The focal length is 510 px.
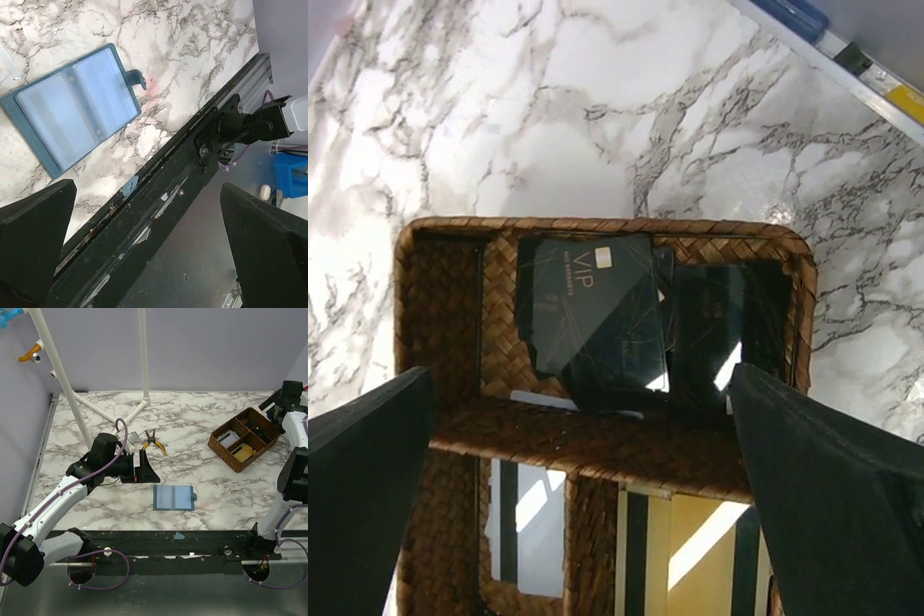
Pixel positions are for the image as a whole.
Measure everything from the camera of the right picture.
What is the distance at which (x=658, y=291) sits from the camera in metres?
0.277

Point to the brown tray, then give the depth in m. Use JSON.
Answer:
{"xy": [611, 442], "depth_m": 0.251}

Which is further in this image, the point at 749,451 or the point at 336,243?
the point at 336,243

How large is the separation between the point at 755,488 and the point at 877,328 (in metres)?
0.168

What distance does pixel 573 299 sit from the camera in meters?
0.293

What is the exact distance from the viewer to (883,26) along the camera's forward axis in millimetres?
217

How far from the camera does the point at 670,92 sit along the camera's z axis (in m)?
0.276

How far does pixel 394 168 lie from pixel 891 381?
32.5cm

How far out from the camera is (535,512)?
310mm

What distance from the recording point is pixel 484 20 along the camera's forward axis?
0.995 feet

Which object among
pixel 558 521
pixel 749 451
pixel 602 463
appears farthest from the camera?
pixel 558 521

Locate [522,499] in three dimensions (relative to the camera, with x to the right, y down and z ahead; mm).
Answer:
(-58, 120, 312)

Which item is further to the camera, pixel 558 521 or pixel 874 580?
pixel 558 521

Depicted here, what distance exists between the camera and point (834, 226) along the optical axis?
0.259 metres

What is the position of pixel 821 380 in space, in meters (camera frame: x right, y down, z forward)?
(0.108, 0.038, 0.267)

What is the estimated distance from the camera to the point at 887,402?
259mm

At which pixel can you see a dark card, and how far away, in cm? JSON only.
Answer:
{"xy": [592, 315], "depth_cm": 28.9}

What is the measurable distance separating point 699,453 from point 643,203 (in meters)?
0.138
